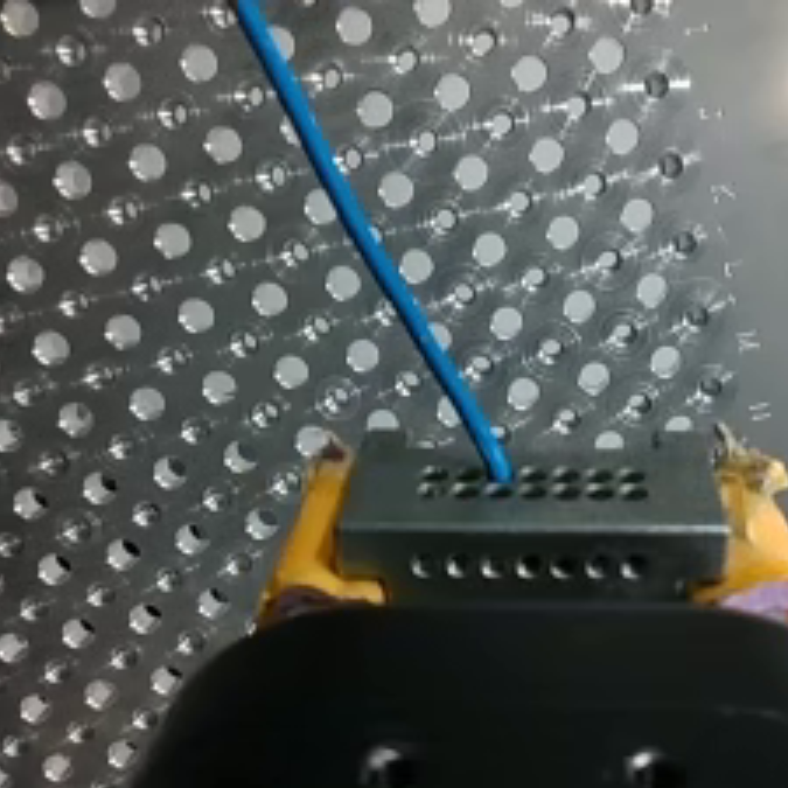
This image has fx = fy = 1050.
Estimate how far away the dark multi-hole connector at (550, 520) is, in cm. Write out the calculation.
Actual size ≈ 4.2 cm
Edges: (337, 520), (723, 520)
Apparent size = 723 - 337 = 386 px
Distance from the camera = focal length * actual size / apparent size = 1050 * 4.2 / 386 = 11.4 cm
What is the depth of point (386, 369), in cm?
28.3
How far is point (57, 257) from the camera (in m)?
0.274
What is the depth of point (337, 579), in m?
0.117
